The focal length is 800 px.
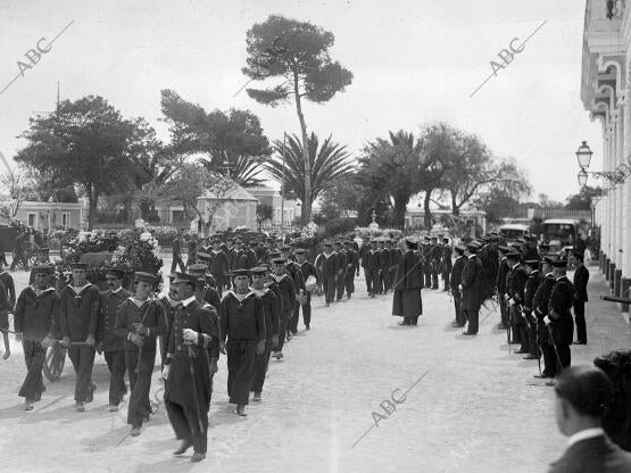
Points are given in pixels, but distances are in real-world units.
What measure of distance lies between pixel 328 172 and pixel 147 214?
1645cm

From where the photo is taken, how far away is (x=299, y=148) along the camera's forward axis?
4761 centimetres

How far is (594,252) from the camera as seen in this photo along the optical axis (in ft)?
120

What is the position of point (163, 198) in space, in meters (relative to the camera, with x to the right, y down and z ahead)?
(-10.03, -2.51, 52.89)

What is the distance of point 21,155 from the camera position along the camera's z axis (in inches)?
1962

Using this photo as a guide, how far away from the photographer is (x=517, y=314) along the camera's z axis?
12.6 meters

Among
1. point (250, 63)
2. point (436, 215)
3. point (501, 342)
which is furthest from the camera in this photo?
point (436, 215)

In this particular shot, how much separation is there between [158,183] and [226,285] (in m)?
37.0

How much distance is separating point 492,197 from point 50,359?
48334 mm

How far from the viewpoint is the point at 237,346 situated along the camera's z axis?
8.67 meters

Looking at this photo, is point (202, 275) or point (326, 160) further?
point (326, 160)

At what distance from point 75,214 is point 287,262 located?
158 ft

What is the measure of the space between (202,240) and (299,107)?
15445 millimetres

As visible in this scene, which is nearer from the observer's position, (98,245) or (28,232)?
(98,245)

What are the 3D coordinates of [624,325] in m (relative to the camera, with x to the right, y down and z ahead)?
(5.99, 1.73, 15.45)

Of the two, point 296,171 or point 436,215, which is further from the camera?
point 436,215

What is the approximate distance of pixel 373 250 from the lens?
21.8 metres

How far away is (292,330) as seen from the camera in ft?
46.7

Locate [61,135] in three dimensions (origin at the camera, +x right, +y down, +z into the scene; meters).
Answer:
(-15.78, -6.27, 50.08)

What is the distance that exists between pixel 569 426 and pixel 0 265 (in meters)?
11.6

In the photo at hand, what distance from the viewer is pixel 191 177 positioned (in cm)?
4918

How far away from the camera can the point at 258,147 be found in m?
61.3

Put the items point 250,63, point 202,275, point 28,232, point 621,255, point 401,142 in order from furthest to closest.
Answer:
point 401,142, point 250,63, point 28,232, point 621,255, point 202,275
